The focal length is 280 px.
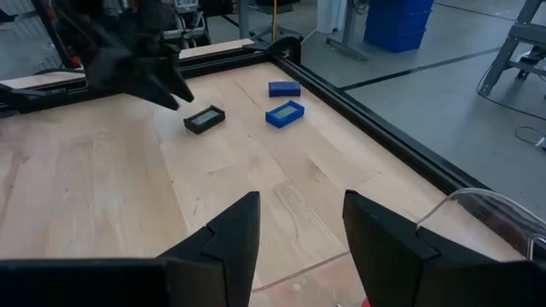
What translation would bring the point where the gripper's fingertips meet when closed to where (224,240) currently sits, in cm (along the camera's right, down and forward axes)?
(-2.2, 0.2, -4.4)

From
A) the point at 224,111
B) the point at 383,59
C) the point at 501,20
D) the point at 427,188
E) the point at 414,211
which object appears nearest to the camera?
the point at 414,211

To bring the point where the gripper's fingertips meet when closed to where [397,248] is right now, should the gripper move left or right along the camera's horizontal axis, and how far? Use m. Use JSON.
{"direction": "right", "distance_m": 0.019}

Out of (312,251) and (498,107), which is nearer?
(312,251)

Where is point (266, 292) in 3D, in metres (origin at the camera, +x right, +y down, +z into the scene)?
(-0.007, 0.127, 0.253)

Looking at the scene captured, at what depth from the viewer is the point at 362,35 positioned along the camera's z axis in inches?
126.66

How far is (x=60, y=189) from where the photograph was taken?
34.8 centimetres

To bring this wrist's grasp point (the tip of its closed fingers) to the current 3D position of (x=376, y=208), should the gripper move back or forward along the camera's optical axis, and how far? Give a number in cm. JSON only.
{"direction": "back", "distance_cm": 2.3}

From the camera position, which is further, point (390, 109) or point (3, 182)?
point (390, 109)

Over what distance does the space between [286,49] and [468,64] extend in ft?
9.12

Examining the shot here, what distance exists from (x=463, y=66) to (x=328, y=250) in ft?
10.05

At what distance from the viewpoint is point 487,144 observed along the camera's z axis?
1732 mm

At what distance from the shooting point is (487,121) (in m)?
1.92

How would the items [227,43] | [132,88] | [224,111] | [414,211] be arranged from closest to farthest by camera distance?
[414,211] → [132,88] → [224,111] → [227,43]

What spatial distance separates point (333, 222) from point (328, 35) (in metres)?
3.37

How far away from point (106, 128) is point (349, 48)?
9.156 feet

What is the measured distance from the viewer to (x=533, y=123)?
6.251ft

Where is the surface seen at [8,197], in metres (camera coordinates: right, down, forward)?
(-0.330, 0.053, 0.338)

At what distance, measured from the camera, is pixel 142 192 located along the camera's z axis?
0.34 m

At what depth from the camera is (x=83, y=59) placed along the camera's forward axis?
323 millimetres

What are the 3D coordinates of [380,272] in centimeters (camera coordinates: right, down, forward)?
(2.9, 3.3, 7.6)

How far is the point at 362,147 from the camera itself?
410 mm

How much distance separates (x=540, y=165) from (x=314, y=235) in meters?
1.99

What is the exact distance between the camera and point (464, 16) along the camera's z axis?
12.549 feet

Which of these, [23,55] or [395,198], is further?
[23,55]

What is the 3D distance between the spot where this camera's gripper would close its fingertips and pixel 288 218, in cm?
21.3

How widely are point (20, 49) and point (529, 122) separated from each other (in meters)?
3.81
